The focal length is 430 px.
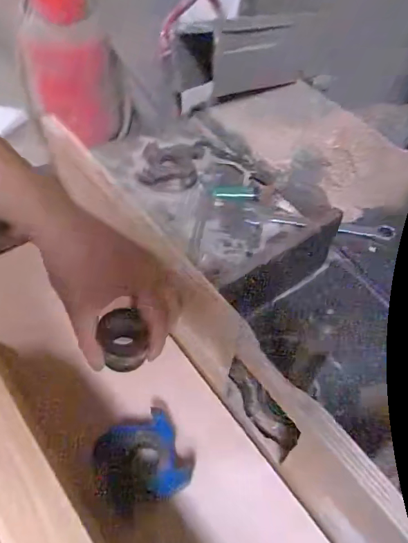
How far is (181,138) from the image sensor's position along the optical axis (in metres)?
0.750

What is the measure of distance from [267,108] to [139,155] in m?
0.278

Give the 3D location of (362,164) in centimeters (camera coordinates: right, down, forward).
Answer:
(26.5, -18.0, 71.5)

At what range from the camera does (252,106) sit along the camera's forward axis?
0.812 metres

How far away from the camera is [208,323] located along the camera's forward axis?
0.401 m

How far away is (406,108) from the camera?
935 mm

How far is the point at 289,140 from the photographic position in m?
0.771

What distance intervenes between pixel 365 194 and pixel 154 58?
1.308m

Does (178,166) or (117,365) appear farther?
(178,166)

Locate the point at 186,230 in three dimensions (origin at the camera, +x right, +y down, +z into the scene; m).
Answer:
(-0.026, -0.060, 0.621)

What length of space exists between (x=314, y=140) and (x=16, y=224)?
1.844 feet

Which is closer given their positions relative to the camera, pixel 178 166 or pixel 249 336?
pixel 249 336

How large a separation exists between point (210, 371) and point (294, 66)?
0.691 metres

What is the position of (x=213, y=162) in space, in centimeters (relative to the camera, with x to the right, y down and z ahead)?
(1.6, -18.3, 71.1)

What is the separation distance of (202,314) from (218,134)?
1.539ft

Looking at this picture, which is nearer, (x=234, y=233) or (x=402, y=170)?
(x=234, y=233)

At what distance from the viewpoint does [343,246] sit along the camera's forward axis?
0.622 metres

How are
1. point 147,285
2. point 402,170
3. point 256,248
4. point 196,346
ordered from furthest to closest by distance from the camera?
1. point 402,170
2. point 256,248
3. point 196,346
4. point 147,285

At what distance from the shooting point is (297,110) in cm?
81.7

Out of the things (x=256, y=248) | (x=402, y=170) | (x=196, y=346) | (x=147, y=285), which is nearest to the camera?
(x=147, y=285)

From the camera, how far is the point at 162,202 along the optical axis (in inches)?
25.65

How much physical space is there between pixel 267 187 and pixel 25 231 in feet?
1.403

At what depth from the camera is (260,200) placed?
2.200ft
